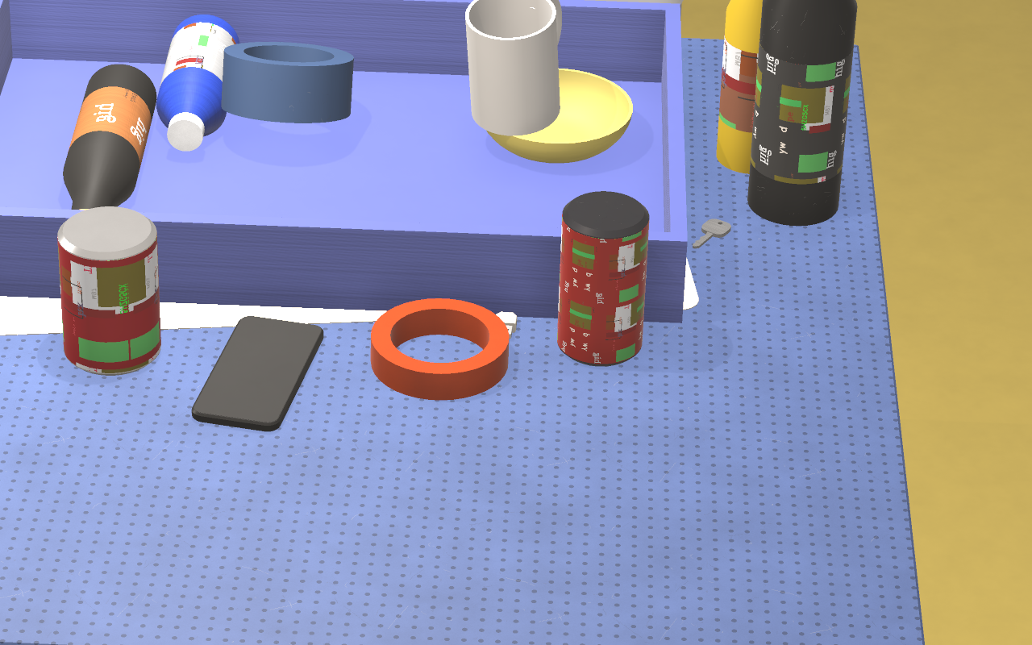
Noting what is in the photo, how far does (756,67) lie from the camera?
270.5cm

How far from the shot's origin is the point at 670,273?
2537 millimetres

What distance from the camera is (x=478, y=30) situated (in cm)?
272.1

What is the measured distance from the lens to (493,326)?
8.220 feet

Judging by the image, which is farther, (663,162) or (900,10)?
(900,10)

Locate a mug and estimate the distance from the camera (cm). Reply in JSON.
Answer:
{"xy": [513, 64], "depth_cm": 267.3}

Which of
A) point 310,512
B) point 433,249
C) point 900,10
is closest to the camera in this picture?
point 310,512

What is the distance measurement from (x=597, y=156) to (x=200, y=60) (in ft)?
1.14

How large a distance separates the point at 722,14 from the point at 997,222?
693mm

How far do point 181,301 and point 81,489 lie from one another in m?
0.26

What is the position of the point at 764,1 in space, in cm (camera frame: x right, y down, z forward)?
(19.9, -25.7, 261.7)

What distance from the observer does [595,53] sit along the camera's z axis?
2.87 m

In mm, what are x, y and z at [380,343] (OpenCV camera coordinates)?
(-103, 16, 2481)

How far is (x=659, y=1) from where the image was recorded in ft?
13.24

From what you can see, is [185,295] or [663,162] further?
[663,162]

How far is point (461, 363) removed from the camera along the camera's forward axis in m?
2.46

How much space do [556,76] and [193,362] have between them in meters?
0.43

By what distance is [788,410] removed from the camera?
2463 mm
